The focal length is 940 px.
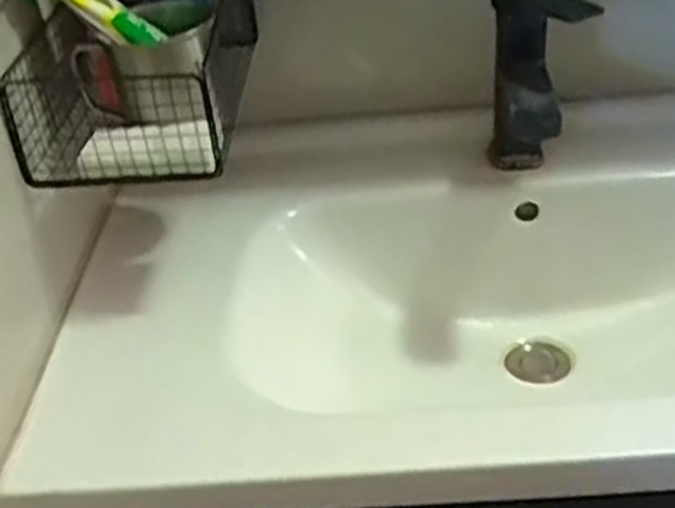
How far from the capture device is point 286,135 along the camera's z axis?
96.0cm

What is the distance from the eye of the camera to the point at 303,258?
0.851 meters

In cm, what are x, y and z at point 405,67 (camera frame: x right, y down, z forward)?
(6.9, -18.9, 96.2)

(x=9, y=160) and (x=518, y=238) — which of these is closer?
(x=9, y=160)

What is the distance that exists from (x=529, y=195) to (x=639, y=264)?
14.5 centimetres

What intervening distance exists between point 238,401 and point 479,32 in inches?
14.98

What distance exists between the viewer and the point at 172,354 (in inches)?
29.87

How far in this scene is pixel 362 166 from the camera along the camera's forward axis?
37.08 inches

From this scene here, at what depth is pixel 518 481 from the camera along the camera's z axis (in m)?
0.606

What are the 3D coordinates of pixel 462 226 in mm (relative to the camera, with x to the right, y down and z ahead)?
(119, -26, 895)

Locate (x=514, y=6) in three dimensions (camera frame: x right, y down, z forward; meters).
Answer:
(0.150, -0.211, 0.802)

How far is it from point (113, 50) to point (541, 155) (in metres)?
0.393

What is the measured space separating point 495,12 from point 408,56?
0.155 meters

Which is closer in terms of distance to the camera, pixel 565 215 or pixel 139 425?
pixel 139 425

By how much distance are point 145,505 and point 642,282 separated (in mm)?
544

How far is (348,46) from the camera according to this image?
1.007m

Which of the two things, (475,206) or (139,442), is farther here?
(475,206)

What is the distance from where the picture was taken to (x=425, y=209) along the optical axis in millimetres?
892

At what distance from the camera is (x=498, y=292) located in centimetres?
92.4

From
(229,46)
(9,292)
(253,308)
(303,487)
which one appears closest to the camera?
(303,487)

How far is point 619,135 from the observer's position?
0.962m

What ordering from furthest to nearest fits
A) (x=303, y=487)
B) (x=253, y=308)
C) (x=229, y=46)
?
(x=229, y=46) → (x=253, y=308) → (x=303, y=487)

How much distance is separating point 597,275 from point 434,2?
308 mm
